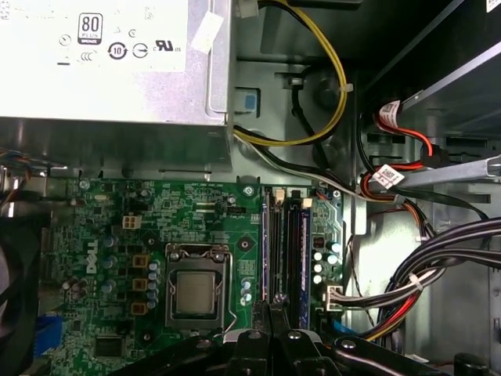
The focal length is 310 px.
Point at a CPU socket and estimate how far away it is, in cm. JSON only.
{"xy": [199, 268], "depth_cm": 24.4}
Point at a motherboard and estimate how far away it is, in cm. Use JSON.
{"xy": [157, 264], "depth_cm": 24.3}
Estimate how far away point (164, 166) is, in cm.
23.7
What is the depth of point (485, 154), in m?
0.271
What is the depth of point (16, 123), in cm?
11.9
